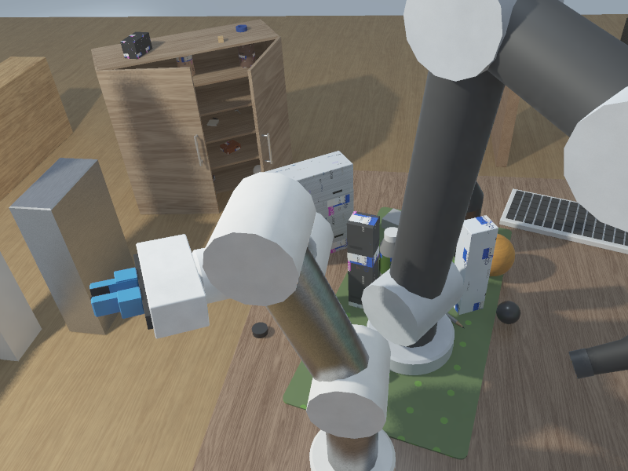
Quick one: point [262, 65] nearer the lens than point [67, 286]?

no

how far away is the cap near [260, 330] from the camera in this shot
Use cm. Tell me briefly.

95.9 cm or so.

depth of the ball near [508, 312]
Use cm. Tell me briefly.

Roughly 92.5 cm from the viewpoint.

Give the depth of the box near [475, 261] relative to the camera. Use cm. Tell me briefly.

89.9 cm.

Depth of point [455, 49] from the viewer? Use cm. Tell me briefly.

About 53.1 cm.

